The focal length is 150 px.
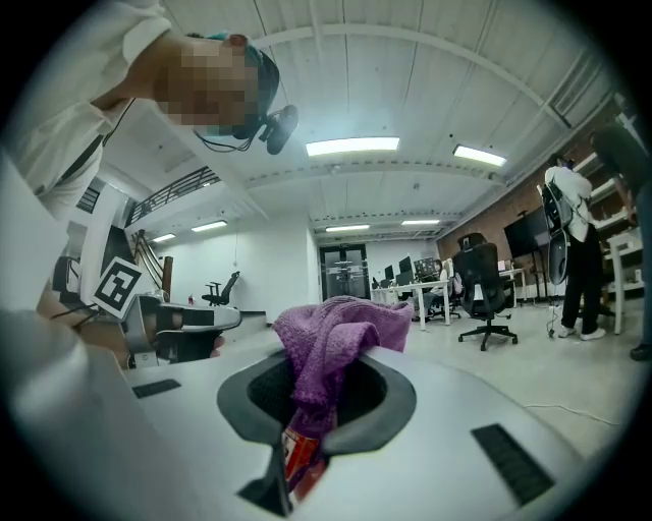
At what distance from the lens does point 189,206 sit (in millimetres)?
2646

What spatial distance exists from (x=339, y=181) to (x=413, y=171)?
53.95 inches

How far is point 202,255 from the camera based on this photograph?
3732 mm

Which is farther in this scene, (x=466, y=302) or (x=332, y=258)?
(x=332, y=258)

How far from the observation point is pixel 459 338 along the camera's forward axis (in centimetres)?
126.9

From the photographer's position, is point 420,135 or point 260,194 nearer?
point 420,135

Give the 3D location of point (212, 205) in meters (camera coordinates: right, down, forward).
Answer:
(-2.566, -1.306, 2.937)

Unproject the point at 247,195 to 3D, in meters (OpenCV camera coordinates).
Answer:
(-1.499, -1.280, 2.650)

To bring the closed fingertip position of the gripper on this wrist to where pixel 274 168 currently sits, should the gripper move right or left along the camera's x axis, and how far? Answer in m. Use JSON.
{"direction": "left", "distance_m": 0.856}

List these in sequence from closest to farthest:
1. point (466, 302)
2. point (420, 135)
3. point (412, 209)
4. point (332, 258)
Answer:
point (466, 302)
point (420, 135)
point (412, 209)
point (332, 258)

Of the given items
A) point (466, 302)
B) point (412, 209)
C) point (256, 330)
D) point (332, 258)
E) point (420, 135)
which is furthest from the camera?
point (332, 258)

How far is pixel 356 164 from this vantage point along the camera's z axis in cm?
236.0

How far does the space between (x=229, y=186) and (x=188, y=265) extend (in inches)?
123.11

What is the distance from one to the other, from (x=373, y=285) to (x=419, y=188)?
11.040 ft

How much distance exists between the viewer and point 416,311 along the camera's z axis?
284.4 centimetres

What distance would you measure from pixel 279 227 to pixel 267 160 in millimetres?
1718

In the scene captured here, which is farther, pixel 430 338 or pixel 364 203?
pixel 364 203

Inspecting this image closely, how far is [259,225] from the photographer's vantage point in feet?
12.188

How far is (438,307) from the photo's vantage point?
256.5 cm

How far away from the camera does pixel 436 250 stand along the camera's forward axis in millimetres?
5130

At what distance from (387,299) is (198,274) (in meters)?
6.159

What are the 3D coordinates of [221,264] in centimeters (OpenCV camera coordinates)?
(-272.5, 5.5, 362.1)

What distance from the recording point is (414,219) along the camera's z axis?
12.699ft

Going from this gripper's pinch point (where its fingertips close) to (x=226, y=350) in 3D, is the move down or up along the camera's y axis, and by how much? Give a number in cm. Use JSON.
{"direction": "down", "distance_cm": 109.9}

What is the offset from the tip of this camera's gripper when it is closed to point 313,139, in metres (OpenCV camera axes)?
(-0.157, -1.814, 1.759)

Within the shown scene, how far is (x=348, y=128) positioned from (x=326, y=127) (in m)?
0.308

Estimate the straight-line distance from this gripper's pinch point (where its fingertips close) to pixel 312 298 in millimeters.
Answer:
3563
